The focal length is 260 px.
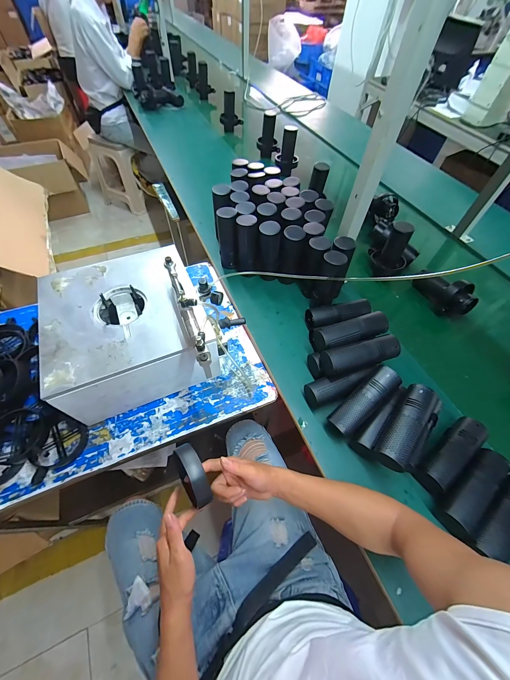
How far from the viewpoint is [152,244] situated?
2037mm

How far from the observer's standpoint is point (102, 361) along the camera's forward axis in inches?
18.37

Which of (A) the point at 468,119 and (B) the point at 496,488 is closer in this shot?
(B) the point at 496,488

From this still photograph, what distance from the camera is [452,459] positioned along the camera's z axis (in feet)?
1.590

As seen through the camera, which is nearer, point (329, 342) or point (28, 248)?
point (329, 342)

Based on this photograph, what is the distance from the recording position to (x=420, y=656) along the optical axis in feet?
0.725

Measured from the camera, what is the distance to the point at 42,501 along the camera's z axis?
2.596 ft

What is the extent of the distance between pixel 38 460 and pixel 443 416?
849mm

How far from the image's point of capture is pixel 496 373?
2.264ft

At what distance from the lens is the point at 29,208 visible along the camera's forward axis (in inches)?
38.97

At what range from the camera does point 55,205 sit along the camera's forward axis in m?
1.953

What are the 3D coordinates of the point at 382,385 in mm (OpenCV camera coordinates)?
(250, 90, 519)

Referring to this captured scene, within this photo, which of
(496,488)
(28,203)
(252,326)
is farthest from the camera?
(28,203)

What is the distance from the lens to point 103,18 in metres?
1.432

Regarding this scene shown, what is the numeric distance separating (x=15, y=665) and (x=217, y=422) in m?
1.093

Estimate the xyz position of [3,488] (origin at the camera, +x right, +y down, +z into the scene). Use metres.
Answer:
(-0.468, 0.276, 0.491)

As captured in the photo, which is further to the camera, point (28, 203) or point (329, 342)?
point (28, 203)

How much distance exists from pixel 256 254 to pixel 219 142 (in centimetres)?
97.4

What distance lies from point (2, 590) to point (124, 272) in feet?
4.038

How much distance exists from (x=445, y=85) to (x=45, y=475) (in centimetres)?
263.2

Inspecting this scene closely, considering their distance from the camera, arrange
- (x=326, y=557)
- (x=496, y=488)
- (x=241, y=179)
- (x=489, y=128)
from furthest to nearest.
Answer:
(x=489, y=128) → (x=241, y=179) → (x=326, y=557) → (x=496, y=488)

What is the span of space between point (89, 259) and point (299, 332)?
1.805 meters

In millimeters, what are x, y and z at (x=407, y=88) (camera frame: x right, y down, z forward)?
(258, -425, 445)
